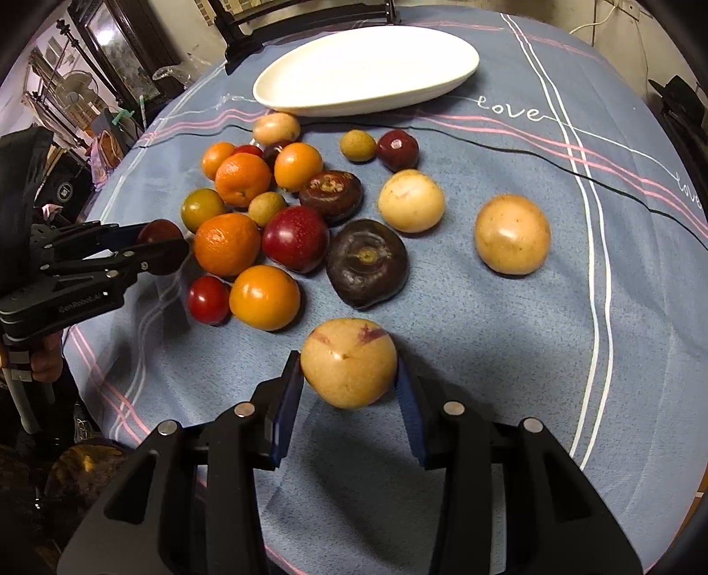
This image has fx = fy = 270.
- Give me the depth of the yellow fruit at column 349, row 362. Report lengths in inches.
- 3.9 inches
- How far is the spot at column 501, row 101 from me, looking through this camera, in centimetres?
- 18.5 centimetres
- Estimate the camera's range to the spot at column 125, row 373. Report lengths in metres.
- 0.169 metres
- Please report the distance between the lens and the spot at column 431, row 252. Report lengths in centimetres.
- 15.1 centimetres
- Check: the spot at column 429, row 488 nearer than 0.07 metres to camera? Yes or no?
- No
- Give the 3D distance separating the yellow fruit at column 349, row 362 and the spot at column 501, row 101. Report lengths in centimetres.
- 26.8 centimetres
